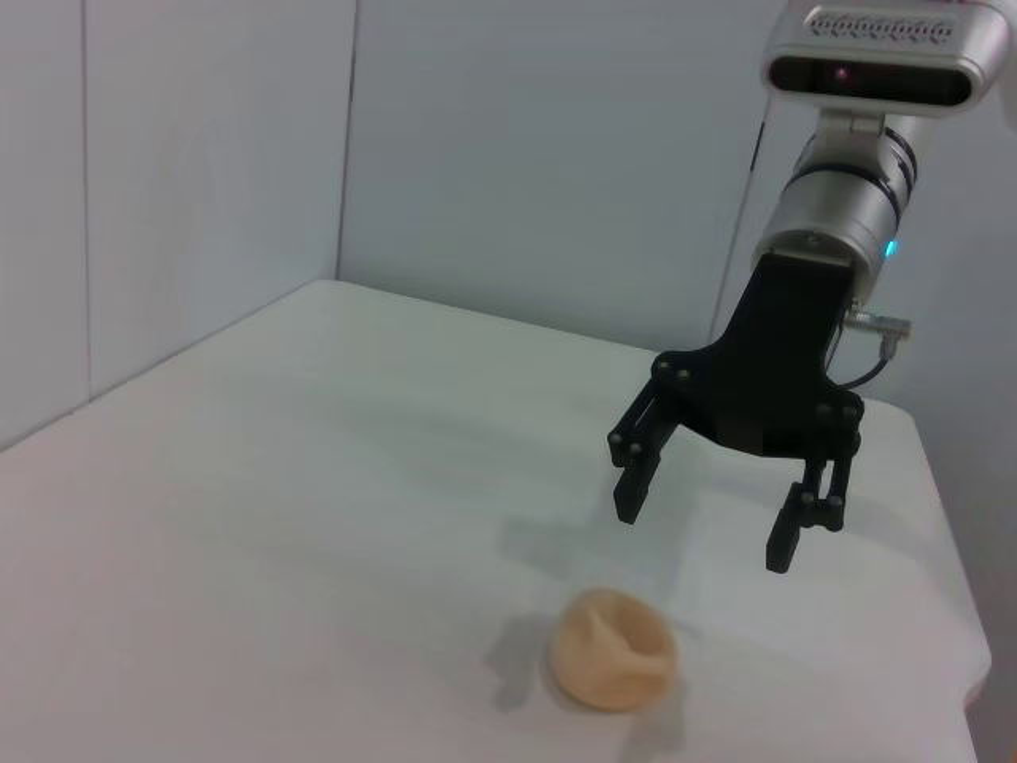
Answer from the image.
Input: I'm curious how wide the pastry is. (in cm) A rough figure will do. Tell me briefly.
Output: It's about 6 centimeters across.
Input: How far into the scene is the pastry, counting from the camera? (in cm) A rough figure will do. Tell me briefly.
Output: Depth: 45 centimeters.
